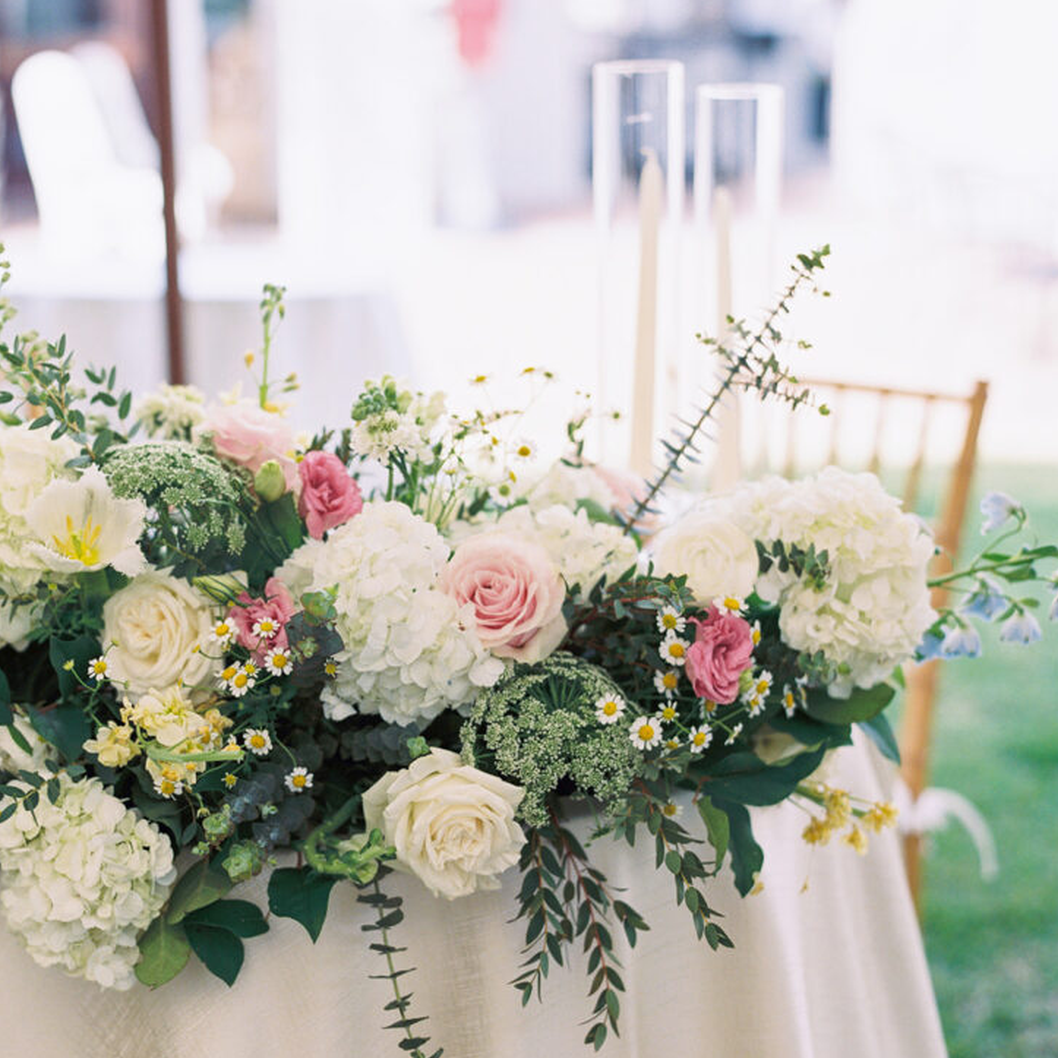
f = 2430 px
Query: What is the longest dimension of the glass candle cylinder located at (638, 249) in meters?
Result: 0.34 metres
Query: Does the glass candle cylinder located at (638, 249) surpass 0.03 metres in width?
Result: yes
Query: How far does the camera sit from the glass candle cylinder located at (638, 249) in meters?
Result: 2.03 metres
